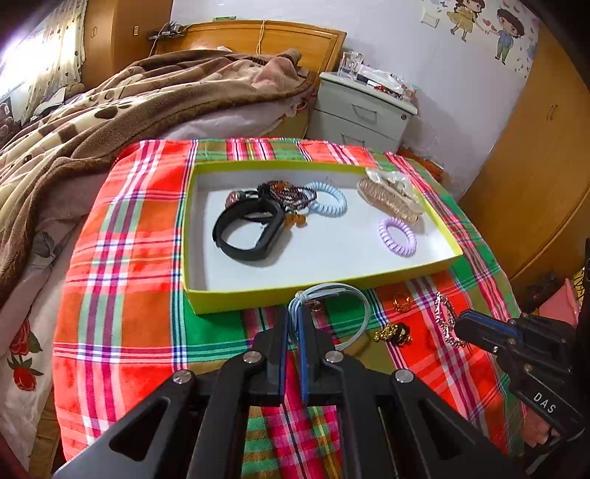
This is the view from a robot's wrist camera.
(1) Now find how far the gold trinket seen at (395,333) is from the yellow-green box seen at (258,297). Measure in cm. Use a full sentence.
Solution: The yellow-green box seen at (258,297) and the gold trinket seen at (395,333) sit about 11.4 cm from each other.
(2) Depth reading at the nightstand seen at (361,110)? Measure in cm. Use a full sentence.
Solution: The z-distance from the camera to the nightstand seen at (361,110) is 72.7 cm.
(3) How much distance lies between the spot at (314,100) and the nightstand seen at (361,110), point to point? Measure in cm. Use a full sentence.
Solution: The Euclidean distance from the spot at (314,100) to the nightstand seen at (361,110) measures 19.8 cm.
